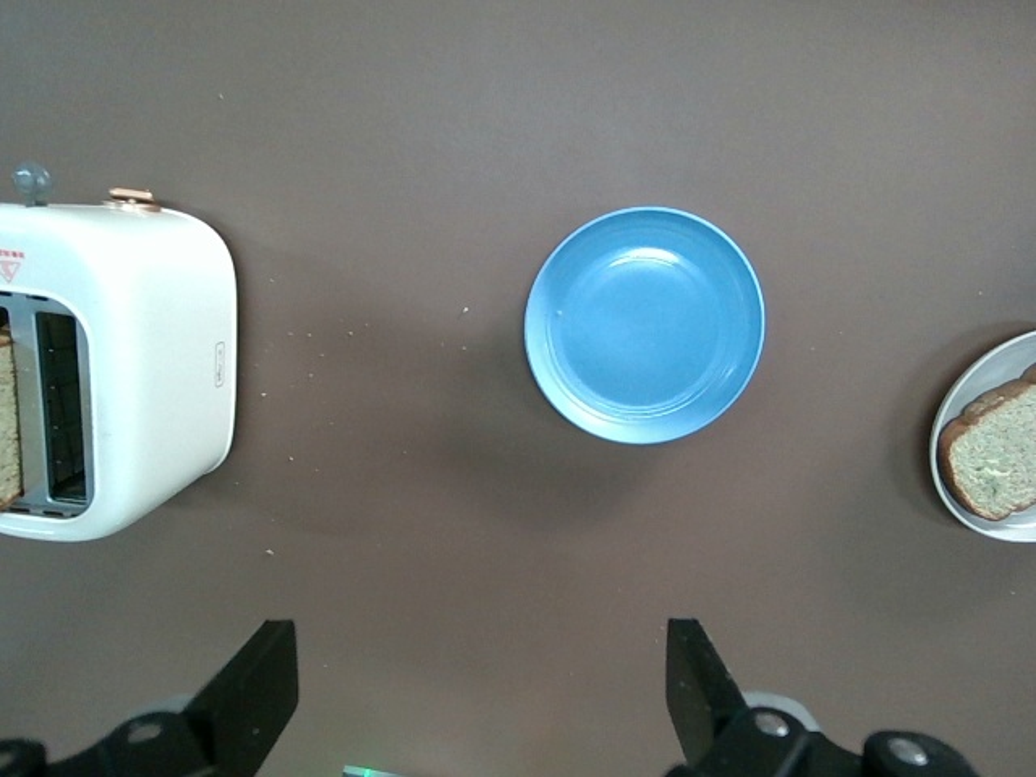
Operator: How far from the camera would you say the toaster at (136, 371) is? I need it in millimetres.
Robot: 406 millimetres
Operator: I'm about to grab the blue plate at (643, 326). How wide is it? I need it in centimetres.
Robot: 19.8 centimetres
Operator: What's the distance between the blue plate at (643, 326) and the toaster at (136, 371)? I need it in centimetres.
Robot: 38.2 centimetres
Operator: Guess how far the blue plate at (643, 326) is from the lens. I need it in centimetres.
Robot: 53.9 centimetres
